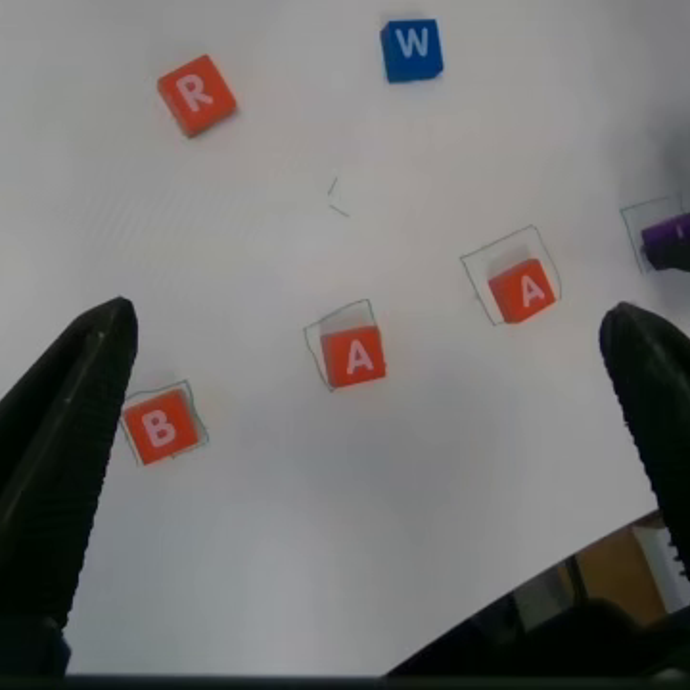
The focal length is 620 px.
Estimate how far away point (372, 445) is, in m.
0.361
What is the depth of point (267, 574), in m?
0.344
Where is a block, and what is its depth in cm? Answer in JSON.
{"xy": [194, 89], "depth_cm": 31.4}
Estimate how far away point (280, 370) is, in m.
0.345
